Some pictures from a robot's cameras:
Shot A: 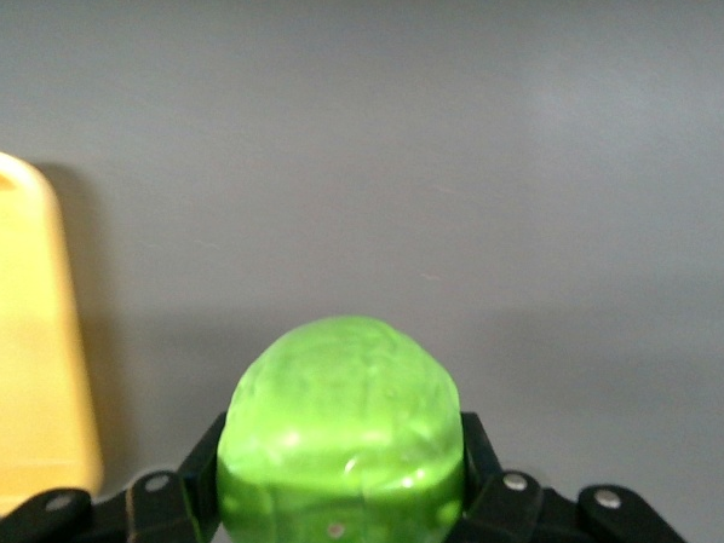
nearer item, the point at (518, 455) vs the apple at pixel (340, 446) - the apple at pixel (340, 446)
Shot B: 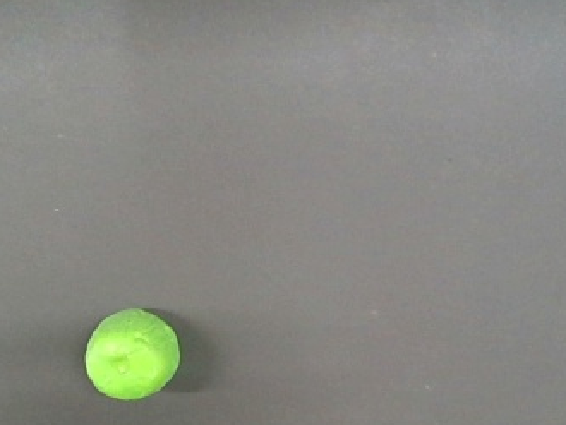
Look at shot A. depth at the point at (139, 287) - 35.1 centimetres
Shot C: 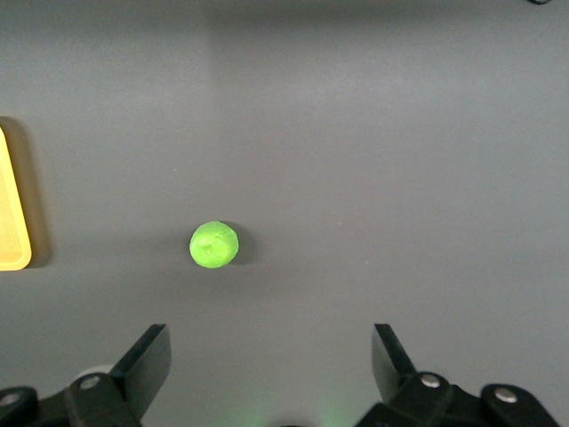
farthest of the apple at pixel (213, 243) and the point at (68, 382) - the point at (68, 382)
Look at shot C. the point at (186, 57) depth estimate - 53.3 centimetres
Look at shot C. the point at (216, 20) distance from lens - 52.1 centimetres
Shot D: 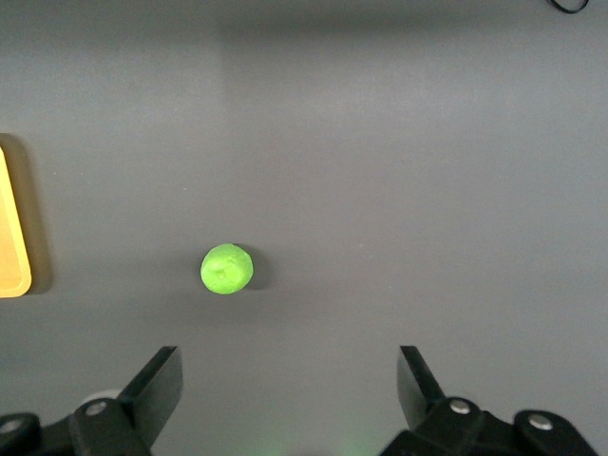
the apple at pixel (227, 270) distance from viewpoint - 53.9 centimetres
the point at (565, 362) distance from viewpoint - 62.8 centimetres
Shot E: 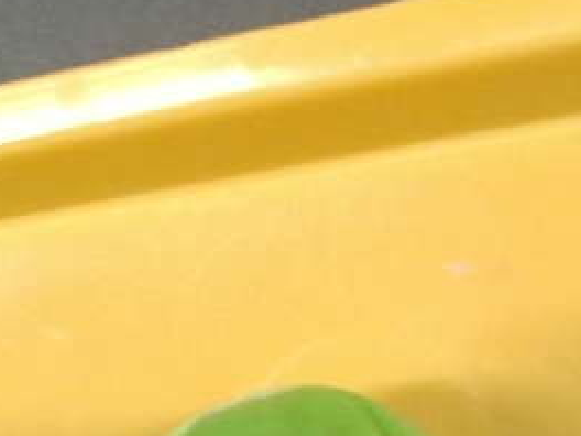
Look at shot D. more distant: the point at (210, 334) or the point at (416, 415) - the point at (210, 334)
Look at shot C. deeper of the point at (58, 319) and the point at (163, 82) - the point at (58, 319)
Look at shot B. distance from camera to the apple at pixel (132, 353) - 52.8 centimetres
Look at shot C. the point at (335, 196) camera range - 57.8 centimetres
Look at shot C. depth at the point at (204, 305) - 62.9 centimetres
